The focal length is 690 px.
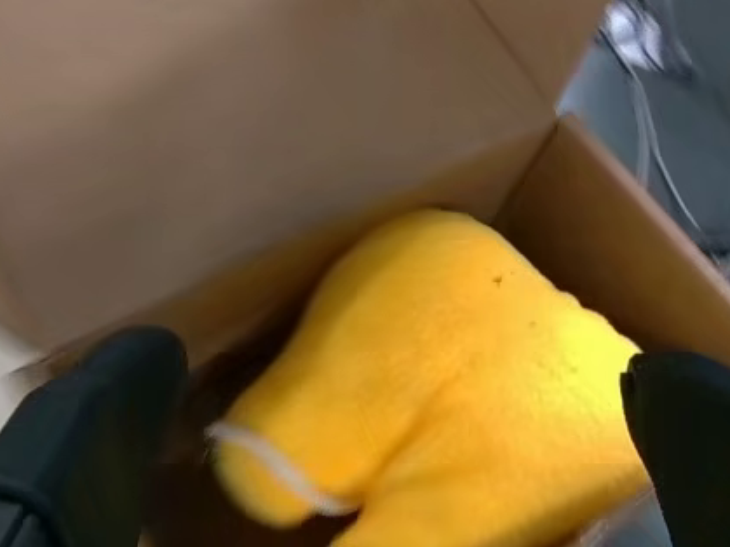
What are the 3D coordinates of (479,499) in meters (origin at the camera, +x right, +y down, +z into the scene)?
(0.025, 0.048, 0.145)

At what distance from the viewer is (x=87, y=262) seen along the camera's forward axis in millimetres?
155

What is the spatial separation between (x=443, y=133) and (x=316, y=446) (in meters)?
0.088

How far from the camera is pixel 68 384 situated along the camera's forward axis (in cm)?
7.7

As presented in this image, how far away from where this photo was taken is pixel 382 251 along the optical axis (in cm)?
17.6

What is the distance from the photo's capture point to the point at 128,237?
6.26 inches

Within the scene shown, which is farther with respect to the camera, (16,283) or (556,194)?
(556,194)

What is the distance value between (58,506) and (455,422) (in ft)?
0.344

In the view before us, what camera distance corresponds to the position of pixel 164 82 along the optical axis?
0.181 meters

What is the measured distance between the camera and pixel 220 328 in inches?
7.02

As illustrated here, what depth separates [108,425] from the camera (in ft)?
0.241

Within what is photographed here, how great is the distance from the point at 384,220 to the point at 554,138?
6.0 cm

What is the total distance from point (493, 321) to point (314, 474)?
5.6cm

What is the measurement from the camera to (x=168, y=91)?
0.180 m

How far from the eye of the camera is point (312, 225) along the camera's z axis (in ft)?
0.548

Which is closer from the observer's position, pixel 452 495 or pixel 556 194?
pixel 452 495

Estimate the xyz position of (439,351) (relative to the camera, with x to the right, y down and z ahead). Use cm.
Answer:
(1.7, 1.8, 16.0)

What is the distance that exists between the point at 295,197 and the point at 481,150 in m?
0.052

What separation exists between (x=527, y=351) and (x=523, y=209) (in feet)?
0.253

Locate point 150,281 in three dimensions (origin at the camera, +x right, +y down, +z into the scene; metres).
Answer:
(-0.049, 0.002, 0.155)
